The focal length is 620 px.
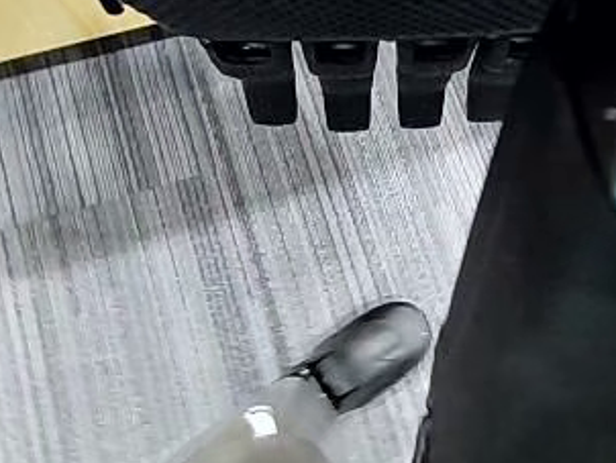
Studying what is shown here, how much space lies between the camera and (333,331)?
1.988ft

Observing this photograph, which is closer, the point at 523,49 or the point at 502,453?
the point at 502,453

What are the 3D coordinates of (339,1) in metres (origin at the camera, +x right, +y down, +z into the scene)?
(0.004, -0.027, 0.071)

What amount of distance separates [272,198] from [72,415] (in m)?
0.27

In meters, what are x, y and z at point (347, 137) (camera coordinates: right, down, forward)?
(0.043, -0.100, 0.651)

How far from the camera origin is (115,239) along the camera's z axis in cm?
63.8

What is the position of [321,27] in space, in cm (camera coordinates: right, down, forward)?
(0.2, -2.7, 8.1)

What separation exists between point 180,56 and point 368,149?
0.23 m

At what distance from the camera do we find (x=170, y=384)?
0.60m

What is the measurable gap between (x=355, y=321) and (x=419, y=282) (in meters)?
0.07

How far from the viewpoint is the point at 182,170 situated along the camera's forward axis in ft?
2.13

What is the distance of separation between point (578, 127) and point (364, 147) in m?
0.60

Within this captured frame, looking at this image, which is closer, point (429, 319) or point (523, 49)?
point (523, 49)

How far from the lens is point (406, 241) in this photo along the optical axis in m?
0.62

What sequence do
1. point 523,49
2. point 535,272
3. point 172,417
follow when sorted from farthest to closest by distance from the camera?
point 172,417, point 523,49, point 535,272

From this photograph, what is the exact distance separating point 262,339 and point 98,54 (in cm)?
35.1

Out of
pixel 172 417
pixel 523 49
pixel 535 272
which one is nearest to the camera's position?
pixel 535 272

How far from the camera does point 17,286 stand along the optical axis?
633mm

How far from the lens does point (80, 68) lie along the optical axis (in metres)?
0.68

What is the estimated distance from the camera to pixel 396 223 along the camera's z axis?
62.7 cm

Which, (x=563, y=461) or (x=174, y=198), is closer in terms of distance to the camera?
(x=563, y=461)

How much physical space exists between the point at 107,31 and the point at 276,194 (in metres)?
0.22

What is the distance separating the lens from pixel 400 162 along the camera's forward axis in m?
0.64
